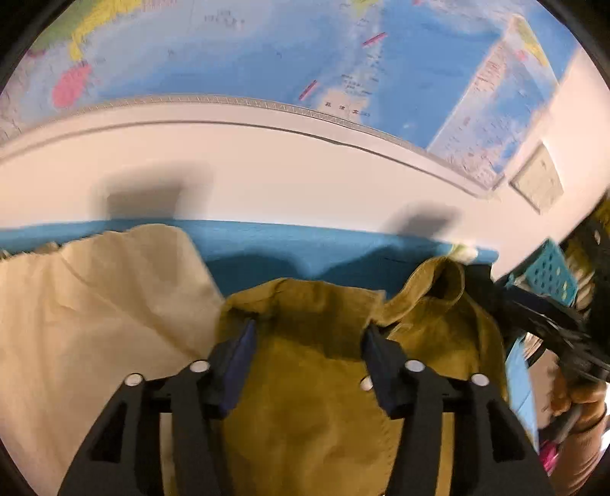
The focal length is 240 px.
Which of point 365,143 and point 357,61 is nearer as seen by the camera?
point 357,61

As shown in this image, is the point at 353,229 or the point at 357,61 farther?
the point at 353,229

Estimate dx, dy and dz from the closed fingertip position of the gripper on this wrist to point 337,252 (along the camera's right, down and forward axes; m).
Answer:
(0.036, -0.042, 0.138)

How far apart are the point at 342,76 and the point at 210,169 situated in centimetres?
11.9

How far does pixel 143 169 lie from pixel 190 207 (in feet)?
0.17

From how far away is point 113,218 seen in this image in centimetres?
15.5

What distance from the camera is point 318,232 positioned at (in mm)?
245

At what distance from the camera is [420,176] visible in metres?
0.21

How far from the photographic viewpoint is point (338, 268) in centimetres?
28.2

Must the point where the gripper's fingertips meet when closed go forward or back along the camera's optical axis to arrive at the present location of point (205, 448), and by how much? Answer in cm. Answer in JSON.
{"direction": "back", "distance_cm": 9.2}

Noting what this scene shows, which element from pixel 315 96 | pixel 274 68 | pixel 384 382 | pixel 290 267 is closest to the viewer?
pixel 384 382

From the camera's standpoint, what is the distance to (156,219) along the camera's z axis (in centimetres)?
17.2

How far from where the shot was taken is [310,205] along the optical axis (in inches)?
8.09

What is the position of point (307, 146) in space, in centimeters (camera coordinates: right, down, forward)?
(0.1, -8.5, 16.3)

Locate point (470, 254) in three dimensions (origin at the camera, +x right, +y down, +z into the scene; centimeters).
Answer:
(31.0, -0.9, 36.3)

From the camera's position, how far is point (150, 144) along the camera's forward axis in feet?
0.41

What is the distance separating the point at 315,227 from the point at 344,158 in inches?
3.27

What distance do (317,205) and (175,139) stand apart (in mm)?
133

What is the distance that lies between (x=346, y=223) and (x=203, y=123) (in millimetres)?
165

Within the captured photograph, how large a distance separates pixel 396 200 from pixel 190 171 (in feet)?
0.65

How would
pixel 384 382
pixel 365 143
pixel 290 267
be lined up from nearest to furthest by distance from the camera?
pixel 384 382, pixel 365 143, pixel 290 267

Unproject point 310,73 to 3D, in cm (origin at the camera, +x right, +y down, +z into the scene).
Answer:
(0.3, -12.1, 11.8)

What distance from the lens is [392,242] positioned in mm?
283

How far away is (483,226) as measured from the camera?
0.31 meters

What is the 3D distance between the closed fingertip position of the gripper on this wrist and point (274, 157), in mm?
118

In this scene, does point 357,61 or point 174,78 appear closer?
point 174,78

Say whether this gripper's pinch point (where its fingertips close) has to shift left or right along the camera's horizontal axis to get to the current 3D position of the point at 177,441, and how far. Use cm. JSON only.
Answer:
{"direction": "left", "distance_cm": 3.2}
